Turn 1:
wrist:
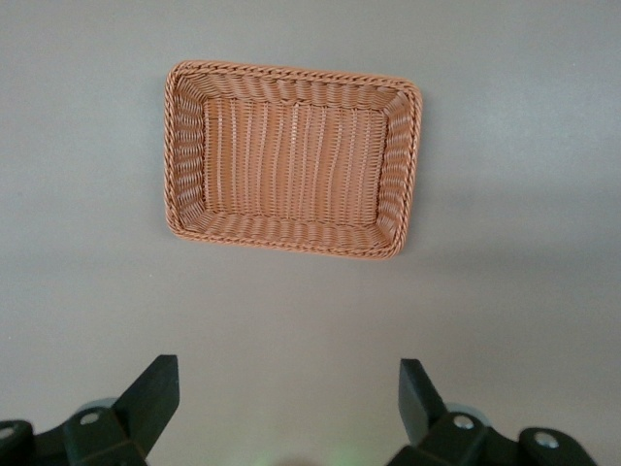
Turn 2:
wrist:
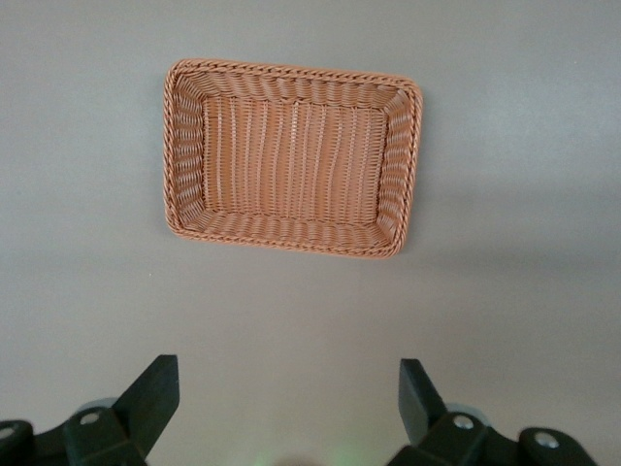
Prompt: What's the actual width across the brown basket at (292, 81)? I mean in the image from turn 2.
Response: about 24.3 centimeters

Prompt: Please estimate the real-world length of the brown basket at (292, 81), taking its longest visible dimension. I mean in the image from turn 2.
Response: about 34.7 centimeters

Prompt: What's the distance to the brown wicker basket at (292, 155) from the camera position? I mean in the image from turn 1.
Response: about 56.7 centimeters

